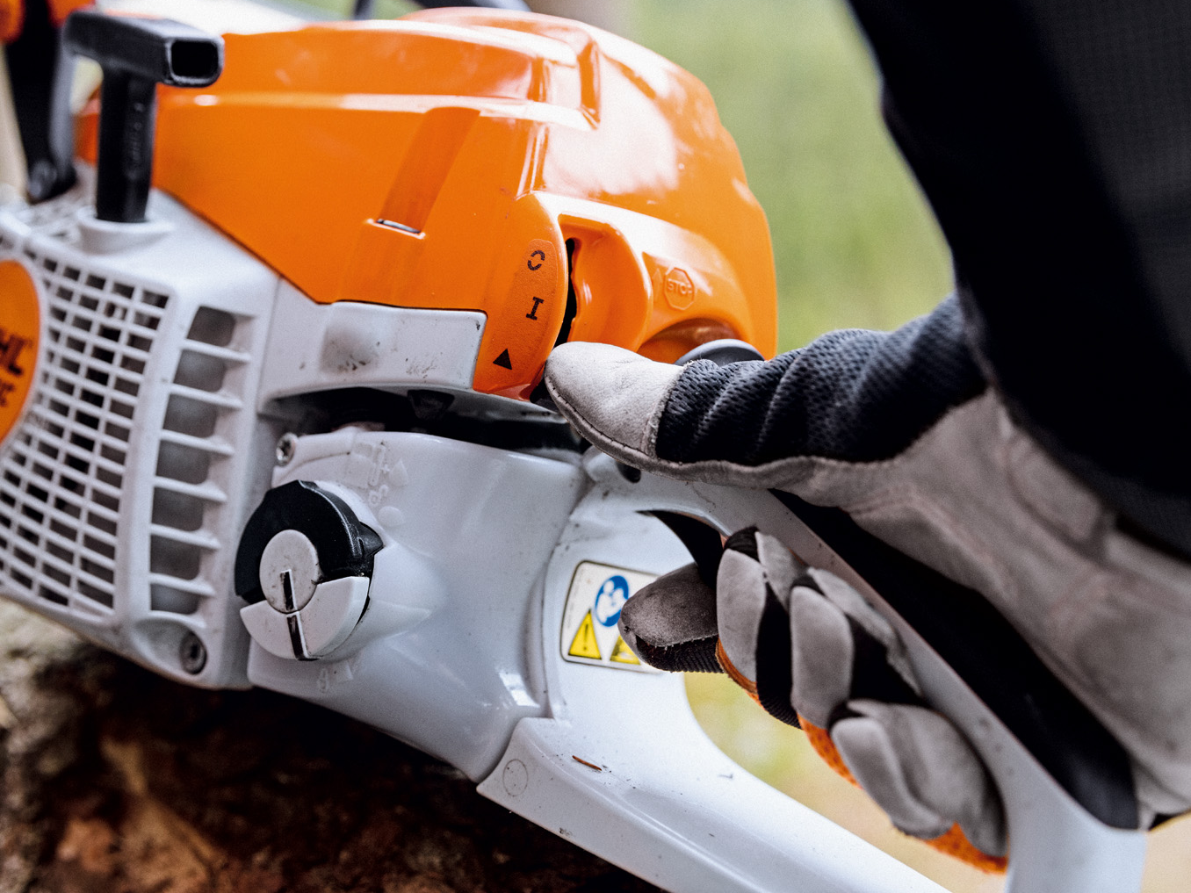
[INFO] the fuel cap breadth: 4.7 centimetres
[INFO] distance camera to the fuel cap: 42.0 centimetres
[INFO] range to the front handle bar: 55.0 centimetres
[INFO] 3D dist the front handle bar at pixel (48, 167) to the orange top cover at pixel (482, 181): 20.1 centimetres
